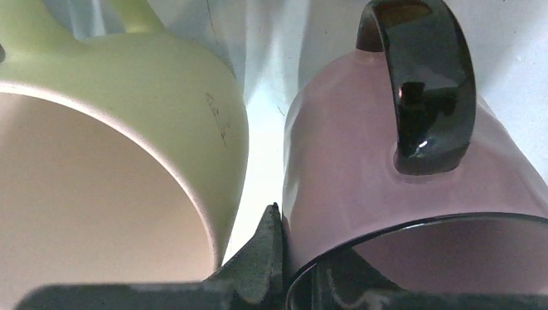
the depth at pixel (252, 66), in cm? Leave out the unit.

16.9

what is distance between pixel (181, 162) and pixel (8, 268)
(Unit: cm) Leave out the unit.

7.3

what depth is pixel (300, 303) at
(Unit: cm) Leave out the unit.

11.5

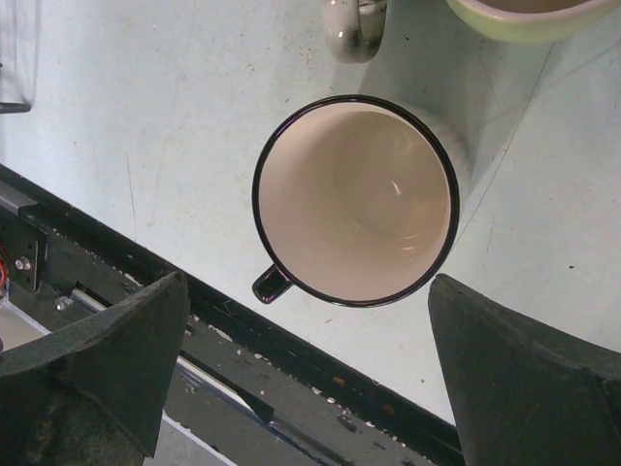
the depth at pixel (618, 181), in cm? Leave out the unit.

21.1

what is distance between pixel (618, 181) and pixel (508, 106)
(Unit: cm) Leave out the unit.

6.7

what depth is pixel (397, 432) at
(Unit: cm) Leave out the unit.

30.6

